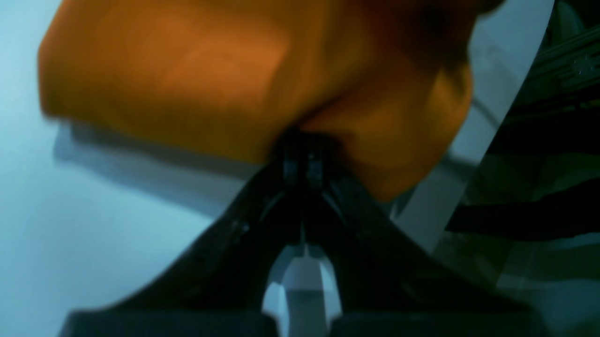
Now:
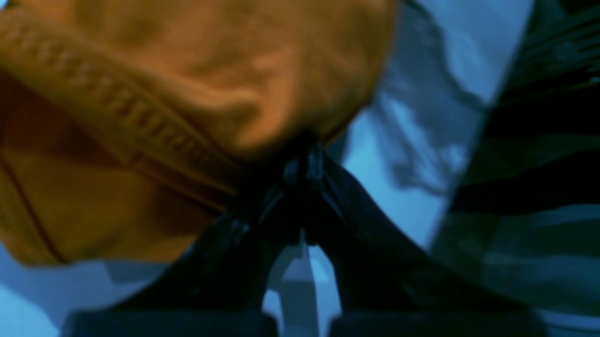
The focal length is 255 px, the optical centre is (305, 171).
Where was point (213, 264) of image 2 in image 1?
on the gripper
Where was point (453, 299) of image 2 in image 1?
on the gripper
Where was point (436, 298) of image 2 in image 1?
on the gripper
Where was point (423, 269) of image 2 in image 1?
on the gripper
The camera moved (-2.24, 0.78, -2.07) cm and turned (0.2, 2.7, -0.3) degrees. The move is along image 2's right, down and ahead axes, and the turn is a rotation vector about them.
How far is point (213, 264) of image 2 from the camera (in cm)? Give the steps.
Same point in image 1: it moves with the camera, so can't triangulate
Depth by eye ≈ 5.8 cm
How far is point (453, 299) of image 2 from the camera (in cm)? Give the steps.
Same point in image 1: it moves with the camera, so can't triangulate
Depth by eye ≈ 4.8 cm
